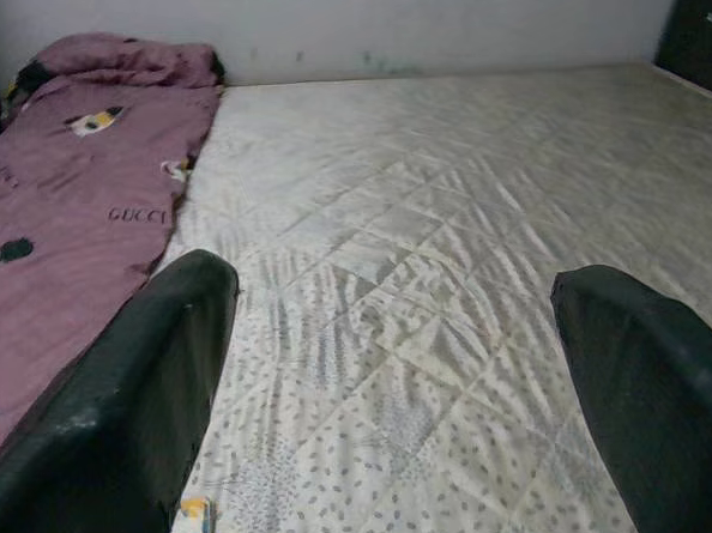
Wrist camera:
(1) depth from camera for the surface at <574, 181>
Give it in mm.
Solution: It's about 895mm away.
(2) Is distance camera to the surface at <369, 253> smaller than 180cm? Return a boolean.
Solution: True
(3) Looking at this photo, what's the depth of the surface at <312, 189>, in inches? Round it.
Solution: It's about 34in away.
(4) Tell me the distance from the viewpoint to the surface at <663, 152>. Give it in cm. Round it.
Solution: 99cm.
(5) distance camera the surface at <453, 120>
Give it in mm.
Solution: About 1111mm from the camera.
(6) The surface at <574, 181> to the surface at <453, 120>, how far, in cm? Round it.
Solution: Approximately 33cm.
